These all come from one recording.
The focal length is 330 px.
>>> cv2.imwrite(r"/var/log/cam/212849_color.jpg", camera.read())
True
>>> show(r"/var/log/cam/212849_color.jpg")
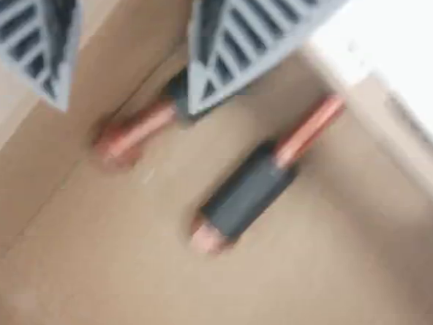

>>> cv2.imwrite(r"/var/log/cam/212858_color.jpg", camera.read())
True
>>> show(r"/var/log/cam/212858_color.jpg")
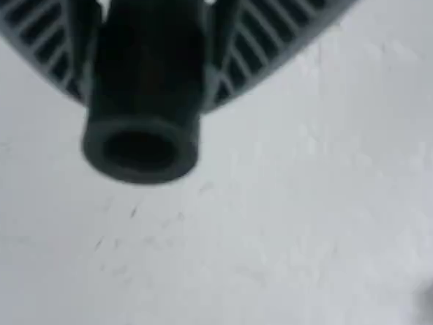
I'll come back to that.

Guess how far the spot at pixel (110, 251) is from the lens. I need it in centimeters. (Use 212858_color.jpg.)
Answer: 23.1 centimeters
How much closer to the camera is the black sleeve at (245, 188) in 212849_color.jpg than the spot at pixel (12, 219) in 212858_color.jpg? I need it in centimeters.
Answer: 4.6 centimeters
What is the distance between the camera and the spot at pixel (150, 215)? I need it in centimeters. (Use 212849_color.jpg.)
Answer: 20.2 centimeters
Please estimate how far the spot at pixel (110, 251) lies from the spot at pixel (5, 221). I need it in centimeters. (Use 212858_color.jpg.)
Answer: 7.3 centimeters
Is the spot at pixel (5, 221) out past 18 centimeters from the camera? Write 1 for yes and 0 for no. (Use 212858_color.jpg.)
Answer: 1
